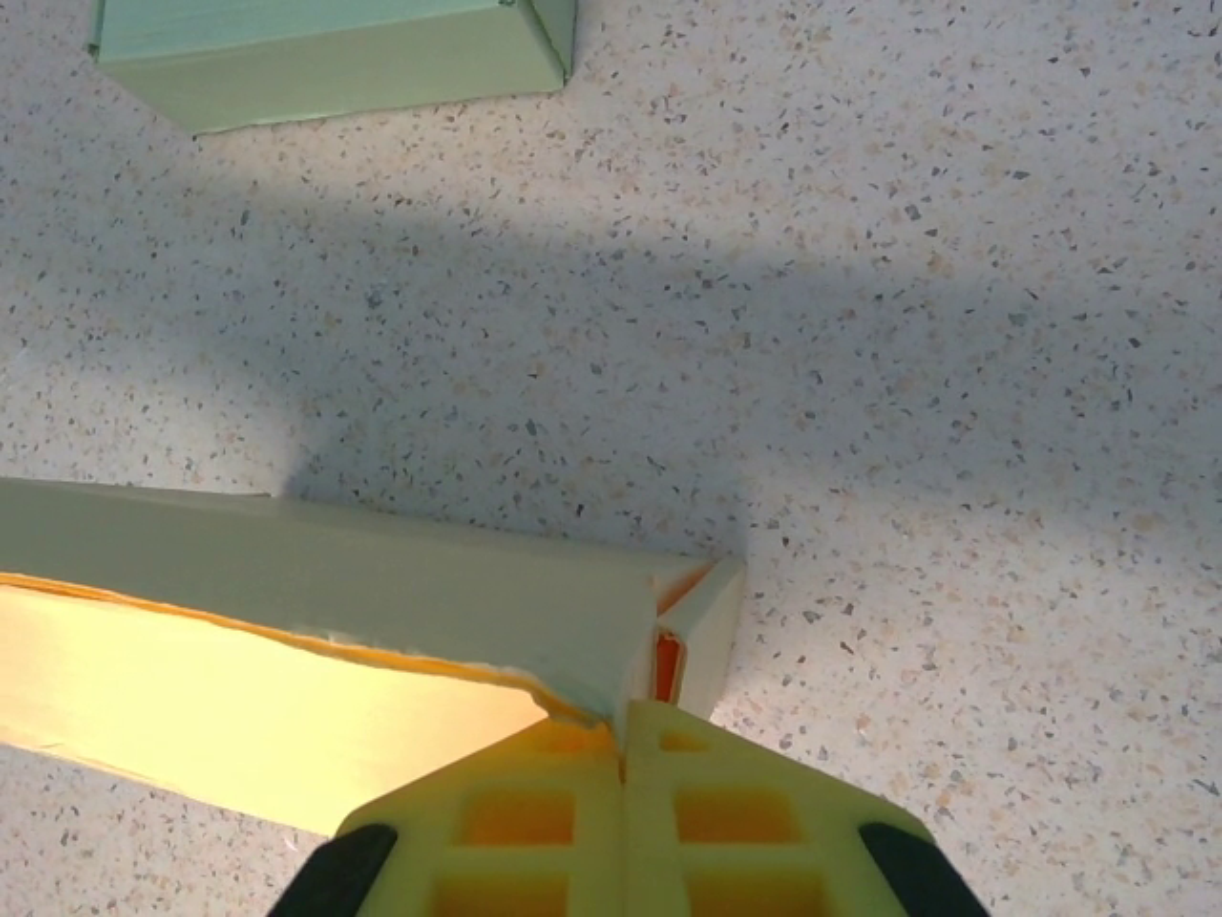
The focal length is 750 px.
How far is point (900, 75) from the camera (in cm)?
20.8
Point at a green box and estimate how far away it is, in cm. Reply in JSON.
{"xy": [218, 65], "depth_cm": 23.0}
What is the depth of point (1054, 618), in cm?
18.6
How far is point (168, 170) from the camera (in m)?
0.276
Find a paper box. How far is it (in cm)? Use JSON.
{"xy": [277, 660], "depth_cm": 10.5}
